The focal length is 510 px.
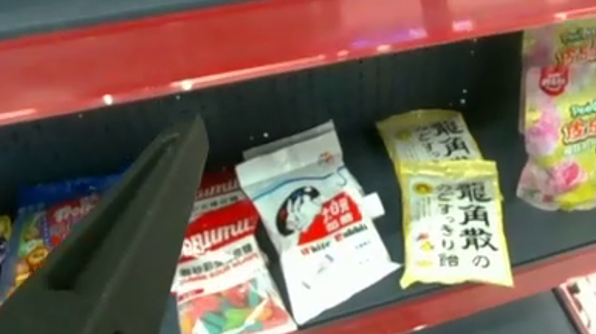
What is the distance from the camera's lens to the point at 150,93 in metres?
0.282

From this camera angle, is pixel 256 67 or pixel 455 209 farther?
pixel 455 209

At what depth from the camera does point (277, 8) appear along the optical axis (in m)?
0.273

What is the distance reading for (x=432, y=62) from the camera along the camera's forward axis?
714mm

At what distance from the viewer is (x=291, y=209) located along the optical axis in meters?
0.634

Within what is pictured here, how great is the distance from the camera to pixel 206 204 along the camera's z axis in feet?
2.231

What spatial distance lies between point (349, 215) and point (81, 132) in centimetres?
35.5

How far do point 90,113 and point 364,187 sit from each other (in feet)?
1.183

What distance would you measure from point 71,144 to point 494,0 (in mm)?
576

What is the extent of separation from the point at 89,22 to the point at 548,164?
0.534 meters

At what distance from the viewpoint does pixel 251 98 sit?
0.696m

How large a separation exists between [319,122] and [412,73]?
0.505 feet

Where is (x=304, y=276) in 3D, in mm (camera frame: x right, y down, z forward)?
(9, 128, 599)

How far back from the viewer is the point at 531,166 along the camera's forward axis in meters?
0.620

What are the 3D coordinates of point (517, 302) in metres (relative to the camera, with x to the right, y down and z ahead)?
(0.438, 0.272, 0.965)

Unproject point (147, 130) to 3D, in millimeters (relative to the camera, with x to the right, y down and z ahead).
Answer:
(-194, -47, 698)

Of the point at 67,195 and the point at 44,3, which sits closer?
the point at 44,3

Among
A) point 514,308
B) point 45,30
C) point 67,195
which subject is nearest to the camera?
point 45,30

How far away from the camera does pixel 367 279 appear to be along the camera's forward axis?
0.599 m

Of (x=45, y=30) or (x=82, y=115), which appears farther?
(x=82, y=115)

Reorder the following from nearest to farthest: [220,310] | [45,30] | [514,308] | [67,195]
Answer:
[45,30] < [220,310] < [67,195] < [514,308]

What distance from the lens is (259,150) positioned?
72.3cm

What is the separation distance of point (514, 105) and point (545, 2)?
0.521 metres
